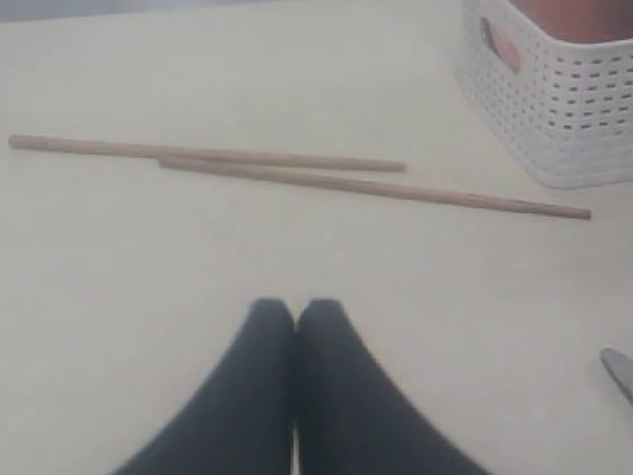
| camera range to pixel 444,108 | 21 in |
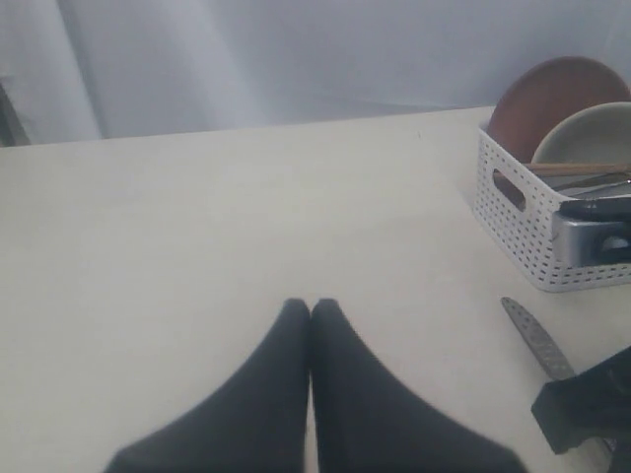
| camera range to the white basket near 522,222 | 15 in |
